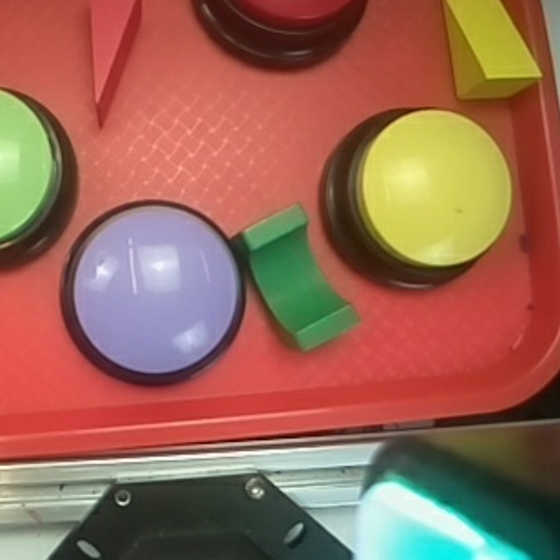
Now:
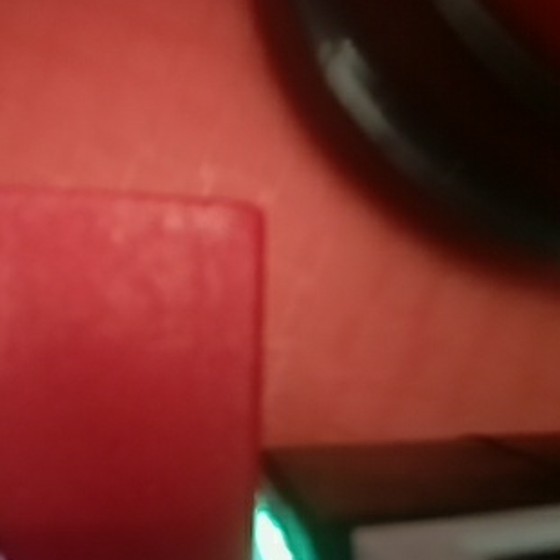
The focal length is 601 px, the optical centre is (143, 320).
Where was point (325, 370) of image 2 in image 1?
[182, 59]
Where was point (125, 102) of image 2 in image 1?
out of view
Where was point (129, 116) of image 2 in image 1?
out of view
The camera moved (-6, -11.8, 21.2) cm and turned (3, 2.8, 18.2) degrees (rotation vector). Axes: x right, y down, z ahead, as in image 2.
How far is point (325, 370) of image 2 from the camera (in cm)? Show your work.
Match in image 1: (182, 59)
Lens distortion: small
Corrected for the turn = (182, 59) rotated by (-3, -2.8, -18.2) degrees = (76, 100)
Shift in y = 100 - 370 = -270 px
Pixels from centre = 100 - 320 = -220 px
Depth = (focal length × move down - pixels from centre × move ahead) / shift = (601 × (-11.8) - (-220) × 21.2) / (-270) = (-7091.8 - (-4664)) / (-270) = -2427.8 / (-270) = 9.0 cm
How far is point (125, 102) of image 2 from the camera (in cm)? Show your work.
Match in image 1: out of view, so can't triangulate
Depth ≈ 8.8 cm
